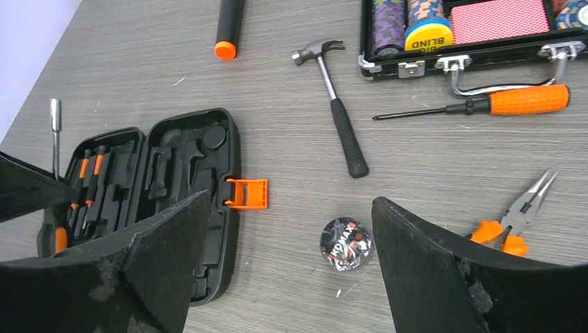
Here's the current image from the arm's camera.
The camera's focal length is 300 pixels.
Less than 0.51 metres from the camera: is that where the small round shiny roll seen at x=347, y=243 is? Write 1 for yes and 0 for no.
1
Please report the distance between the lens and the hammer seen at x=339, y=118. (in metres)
Around 0.365 metres
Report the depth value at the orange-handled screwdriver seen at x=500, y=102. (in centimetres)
Around 30.2 centimetres
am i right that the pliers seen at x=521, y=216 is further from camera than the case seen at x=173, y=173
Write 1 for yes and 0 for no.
0
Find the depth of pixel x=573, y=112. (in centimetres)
Around 29.7 centimetres
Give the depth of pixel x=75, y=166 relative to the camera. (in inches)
Around 18.6 inches
